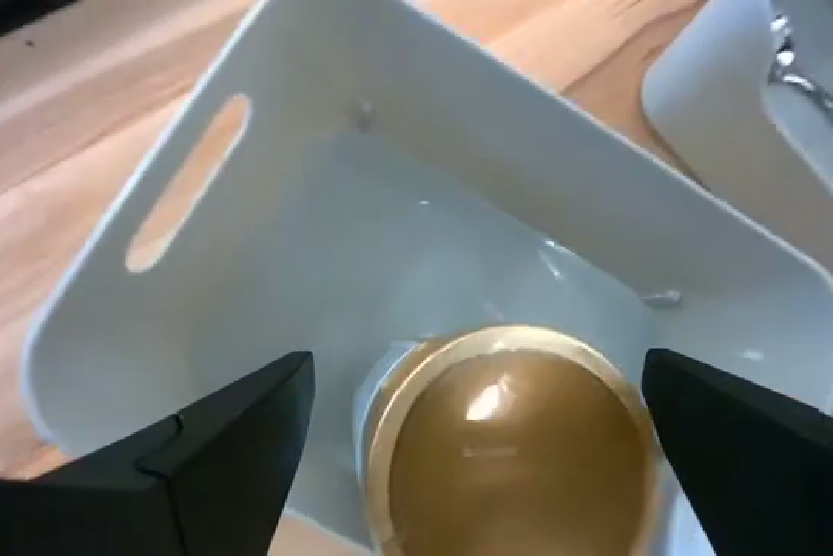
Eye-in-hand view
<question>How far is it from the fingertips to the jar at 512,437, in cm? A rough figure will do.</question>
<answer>2</answer>
